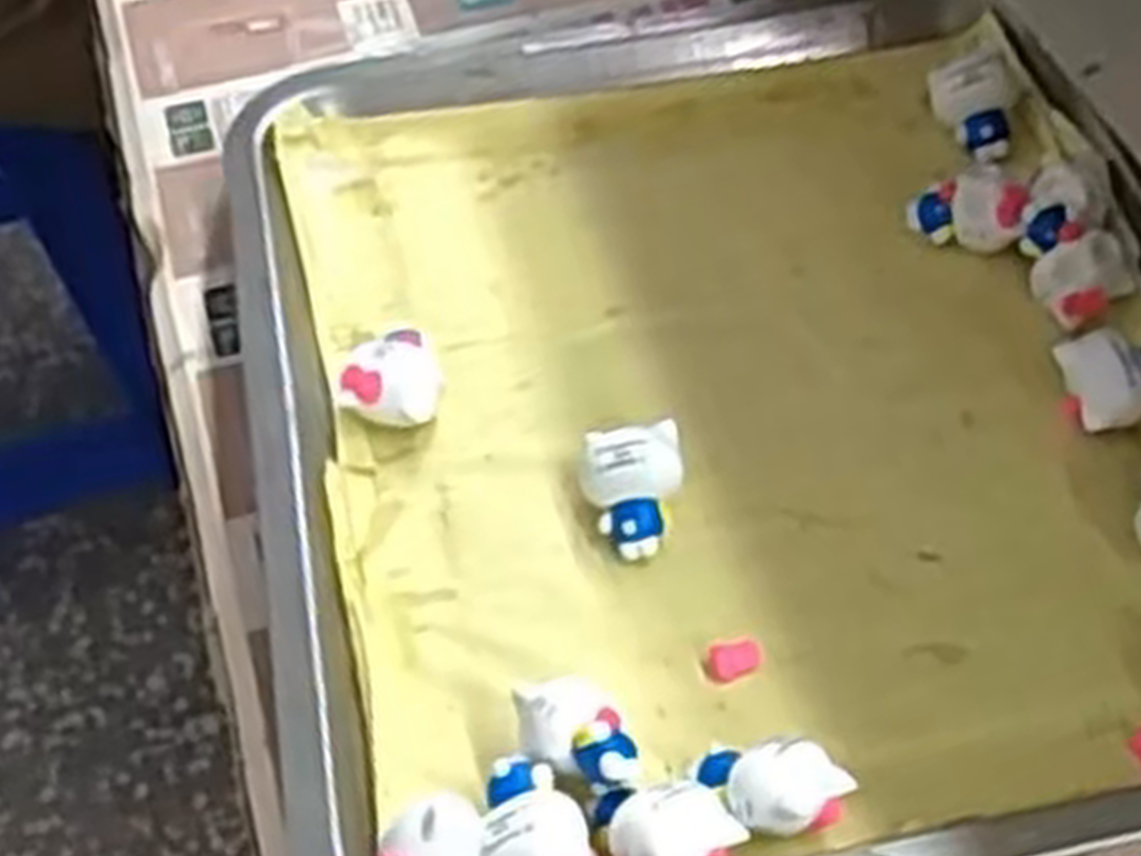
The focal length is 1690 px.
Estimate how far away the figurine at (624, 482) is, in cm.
42.7
